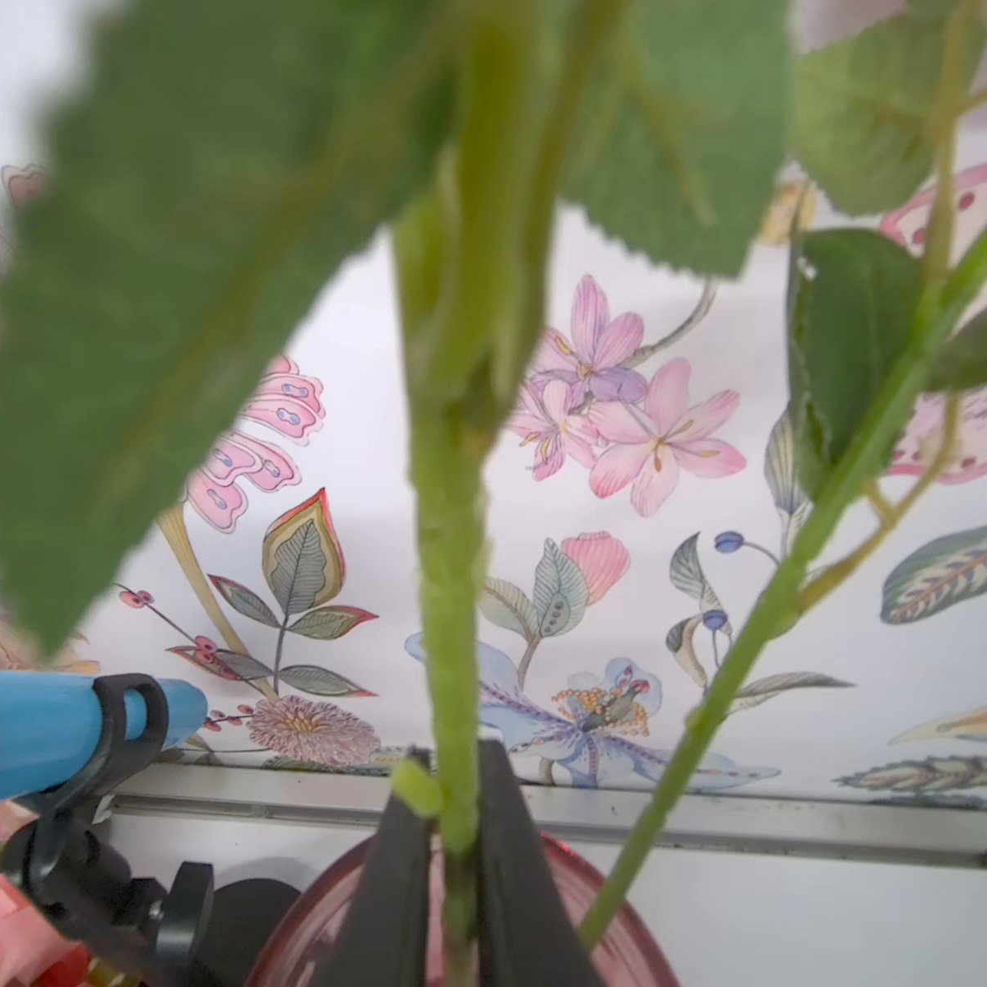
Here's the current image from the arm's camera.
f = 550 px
Versus the pink vase near (627, 957), is the blue bloom near (605, 707) closer or farther in camera depth?

Farther.

Which way do we move the pink vase near (627, 957) to line it up with the gripper, right or left in the photo?

Left.

Is the blue bloom near (605, 707) placed to the left of the hand?

No.

Considering only up and down in the image, which one takes the gripper toward the pink vase near (627, 957)?

Down.

